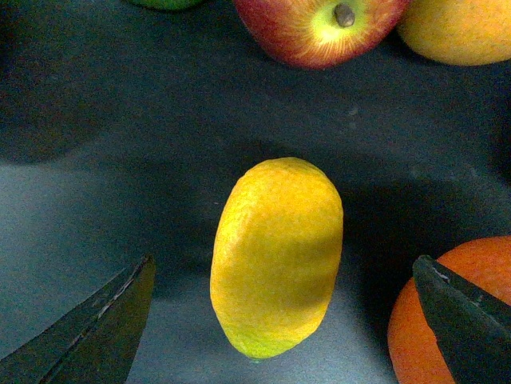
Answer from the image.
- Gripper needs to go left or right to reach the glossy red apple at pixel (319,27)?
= right
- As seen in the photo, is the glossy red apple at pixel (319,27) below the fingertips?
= no
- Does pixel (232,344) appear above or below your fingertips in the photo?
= below
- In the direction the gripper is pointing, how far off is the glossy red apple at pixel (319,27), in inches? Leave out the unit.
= 2.8
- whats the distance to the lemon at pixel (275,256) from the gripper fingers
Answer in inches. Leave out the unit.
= 0.4
